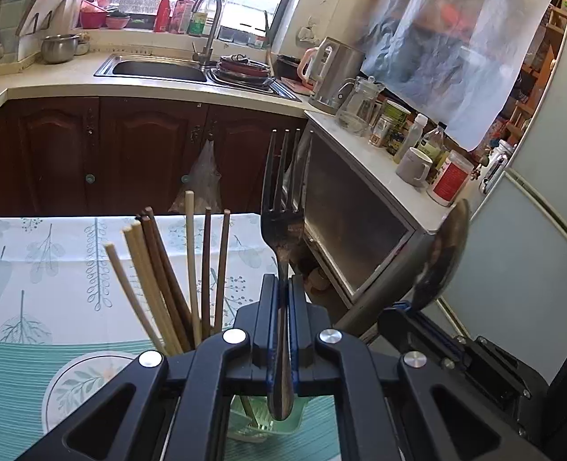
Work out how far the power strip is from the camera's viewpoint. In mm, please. no power strip in this image
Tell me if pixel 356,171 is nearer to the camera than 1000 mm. yes
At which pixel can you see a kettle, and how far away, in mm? 336,74, 887 mm
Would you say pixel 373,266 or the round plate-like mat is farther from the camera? pixel 373,266
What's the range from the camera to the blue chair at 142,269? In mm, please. blue chair not visible
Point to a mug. 414,165
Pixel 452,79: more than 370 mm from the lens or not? yes
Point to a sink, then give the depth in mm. 157,69, 891 mm
